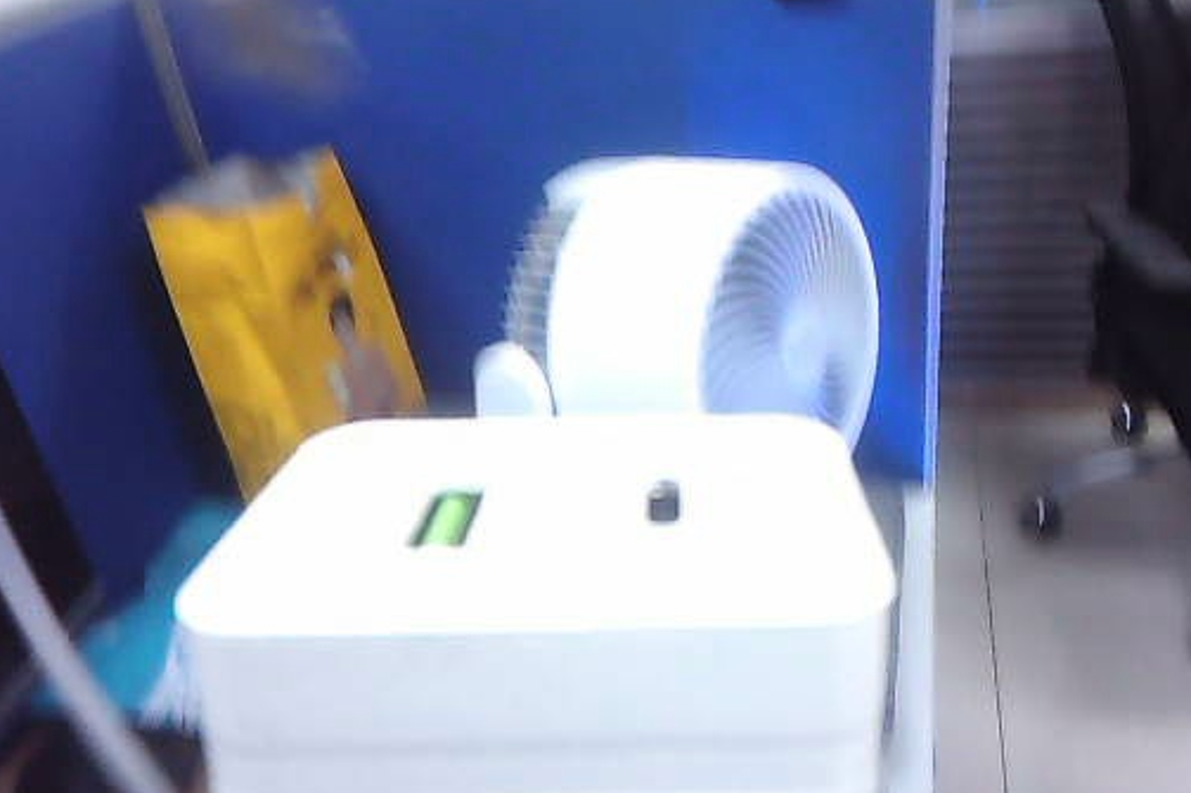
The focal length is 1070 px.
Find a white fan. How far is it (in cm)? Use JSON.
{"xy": [678, 280], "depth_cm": 53.9}
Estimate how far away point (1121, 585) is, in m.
1.97
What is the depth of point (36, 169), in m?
0.74
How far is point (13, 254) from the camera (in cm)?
72.1
